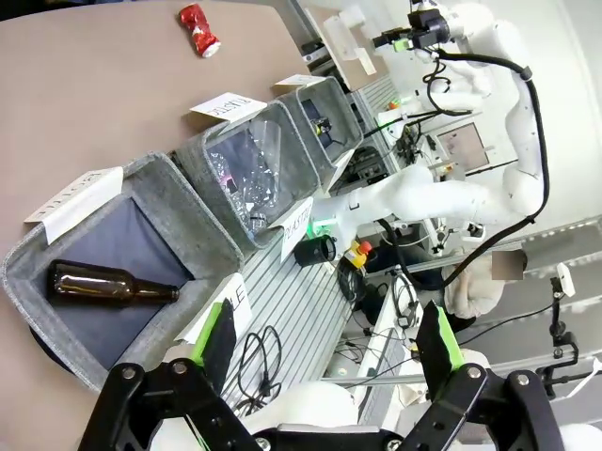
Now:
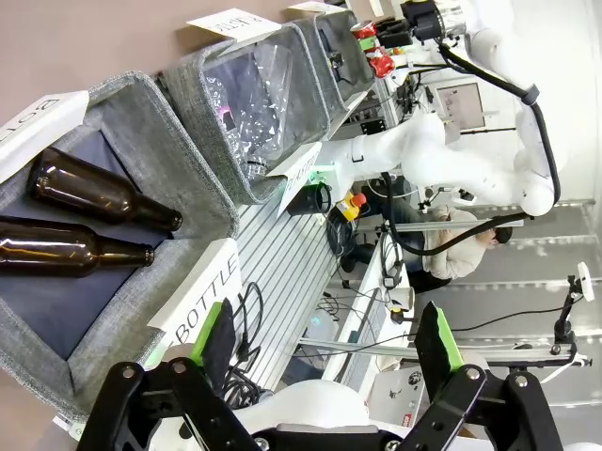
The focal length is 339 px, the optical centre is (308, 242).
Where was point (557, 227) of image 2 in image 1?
[576, 249]
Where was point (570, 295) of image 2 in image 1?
[554, 296]
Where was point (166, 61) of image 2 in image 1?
[177, 142]
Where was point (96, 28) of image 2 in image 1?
[121, 119]
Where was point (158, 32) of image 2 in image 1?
[169, 119]
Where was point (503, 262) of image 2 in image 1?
[526, 293]
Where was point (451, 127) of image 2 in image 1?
[455, 170]
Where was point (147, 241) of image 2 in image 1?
[173, 283]
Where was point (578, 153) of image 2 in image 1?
[583, 171]
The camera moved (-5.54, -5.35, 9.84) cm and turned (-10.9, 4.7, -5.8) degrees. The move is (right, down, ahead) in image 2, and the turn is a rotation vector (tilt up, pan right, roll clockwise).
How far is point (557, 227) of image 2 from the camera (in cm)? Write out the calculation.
Match in image 1: (576, 249)
Lens distortion: too large to triangulate
Depth by eye ≈ 297.0 cm
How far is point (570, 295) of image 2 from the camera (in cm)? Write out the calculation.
Match in image 1: (554, 296)
Lens distortion: too large to triangulate
Depth by eye ≈ 49.1 cm
